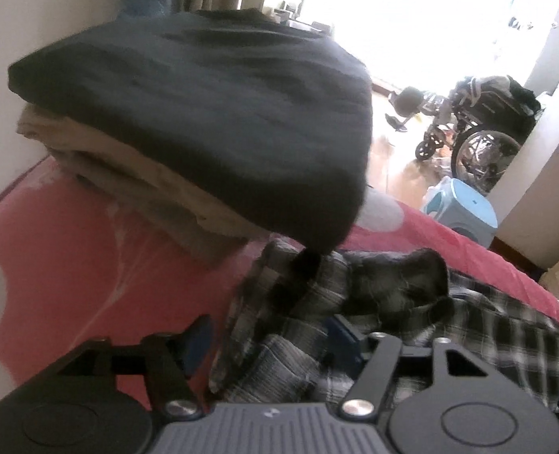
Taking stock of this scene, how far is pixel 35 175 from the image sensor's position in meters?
0.25

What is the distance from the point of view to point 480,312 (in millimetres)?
244

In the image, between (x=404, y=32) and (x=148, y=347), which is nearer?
(x=148, y=347)

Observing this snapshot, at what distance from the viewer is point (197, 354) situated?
0.322 feet

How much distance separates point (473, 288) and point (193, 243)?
0.29 metres

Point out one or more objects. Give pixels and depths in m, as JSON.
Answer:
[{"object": "wheelchair", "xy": [480, 137], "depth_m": 1.409}, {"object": "black garment", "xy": [196, 109], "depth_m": 0.155}]

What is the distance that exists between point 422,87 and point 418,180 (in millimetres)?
700

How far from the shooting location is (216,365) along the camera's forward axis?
6.77 inches

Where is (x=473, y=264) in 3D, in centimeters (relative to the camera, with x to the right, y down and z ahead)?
(24.6, 4.3, 31.7)

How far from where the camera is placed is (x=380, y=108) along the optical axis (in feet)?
7.02

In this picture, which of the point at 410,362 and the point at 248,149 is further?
the point at 248,149

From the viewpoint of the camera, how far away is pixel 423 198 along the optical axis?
4.283ft

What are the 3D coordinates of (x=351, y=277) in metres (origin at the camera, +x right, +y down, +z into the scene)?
(0.052, 0.036, 0.207)

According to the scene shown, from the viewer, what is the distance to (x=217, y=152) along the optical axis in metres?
0.14

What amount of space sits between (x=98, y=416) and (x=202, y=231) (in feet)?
0.67

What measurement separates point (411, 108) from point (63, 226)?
6.224ft

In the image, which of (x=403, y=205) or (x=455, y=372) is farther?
(x=403, y=205)

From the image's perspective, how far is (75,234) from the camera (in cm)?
21.8
